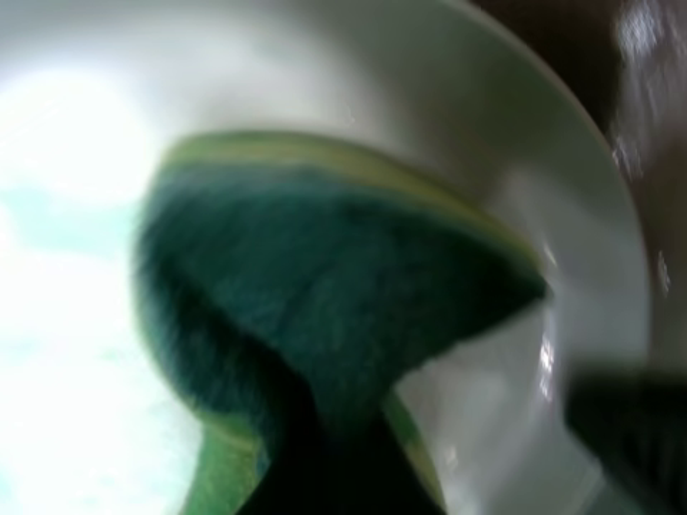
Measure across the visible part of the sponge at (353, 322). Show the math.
Actual size: about 9.4 cm
Edges: (141, 324), (499, 322)
Apparent size = sqrt((499 - 141)^2 + (324 - 322)^2) = 358 px
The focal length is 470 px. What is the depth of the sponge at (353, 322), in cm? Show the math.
Distance from the camera = focal length * actual size / apparent size = 470 * 9.4 / 358 = 12.3 cm
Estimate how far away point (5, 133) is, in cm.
8.6
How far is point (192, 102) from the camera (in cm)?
9.5
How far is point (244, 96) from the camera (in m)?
0.10
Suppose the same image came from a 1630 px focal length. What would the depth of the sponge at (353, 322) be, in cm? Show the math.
Distance from the camera = focal length * actual size / apparent size = 1630 * 9.4 / 358 = 42.8 cm
